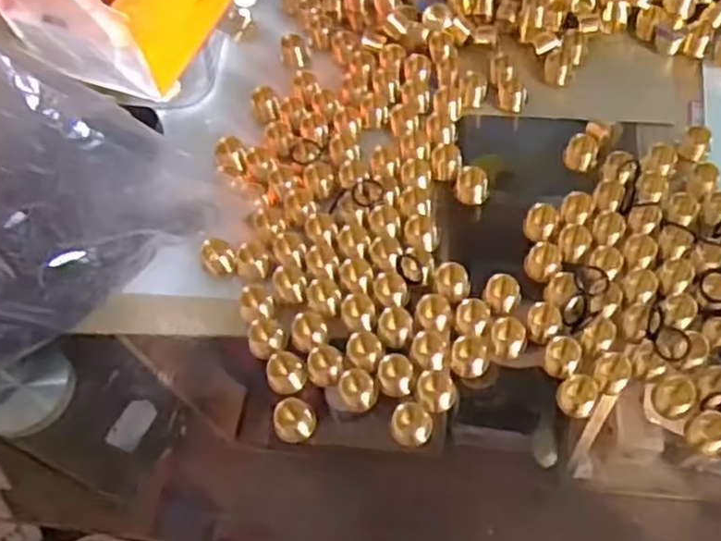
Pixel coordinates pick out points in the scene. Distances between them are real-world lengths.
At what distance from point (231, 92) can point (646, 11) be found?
0.293 m

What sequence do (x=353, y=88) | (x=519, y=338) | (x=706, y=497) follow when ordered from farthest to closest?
1. (x=706, y=497)
2. (x=353, y=88)
3. (x=519, y=338)

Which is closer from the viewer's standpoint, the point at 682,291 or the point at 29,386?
the point at 682,291

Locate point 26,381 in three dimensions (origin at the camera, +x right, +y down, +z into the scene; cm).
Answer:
(-18.6, 6.2, 42.7)

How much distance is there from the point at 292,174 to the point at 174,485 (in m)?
0.559

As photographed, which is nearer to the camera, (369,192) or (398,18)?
(369,192)

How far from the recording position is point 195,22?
1.355ft

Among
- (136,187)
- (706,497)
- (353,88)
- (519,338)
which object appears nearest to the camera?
(136,187)

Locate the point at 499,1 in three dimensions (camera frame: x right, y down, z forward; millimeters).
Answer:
(99, -188, 492)

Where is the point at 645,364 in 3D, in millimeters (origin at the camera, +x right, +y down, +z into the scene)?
(154, 50, 372)

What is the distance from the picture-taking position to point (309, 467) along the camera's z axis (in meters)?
0.898

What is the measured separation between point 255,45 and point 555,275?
0.911 ft

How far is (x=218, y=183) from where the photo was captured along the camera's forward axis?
43.4 cm

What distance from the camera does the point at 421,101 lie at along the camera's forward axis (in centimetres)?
46.9

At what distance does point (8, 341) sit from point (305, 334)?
15.1 centimetres

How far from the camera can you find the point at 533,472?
2.676 feet

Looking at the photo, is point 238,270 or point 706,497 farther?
point 706,497

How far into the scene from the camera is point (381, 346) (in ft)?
1.289

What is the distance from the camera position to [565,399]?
1.208 ft

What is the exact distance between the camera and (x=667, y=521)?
30.56 inches

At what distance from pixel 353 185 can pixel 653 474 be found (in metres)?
0.553

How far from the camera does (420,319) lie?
399mm

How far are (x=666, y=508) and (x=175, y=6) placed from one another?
2.333 ft
